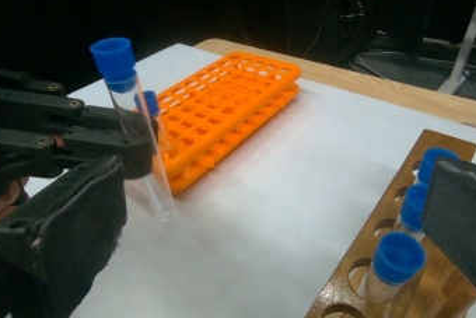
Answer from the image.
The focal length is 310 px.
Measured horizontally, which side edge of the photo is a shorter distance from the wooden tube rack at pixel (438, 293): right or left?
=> Right.
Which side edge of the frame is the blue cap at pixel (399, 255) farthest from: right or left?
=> Left.
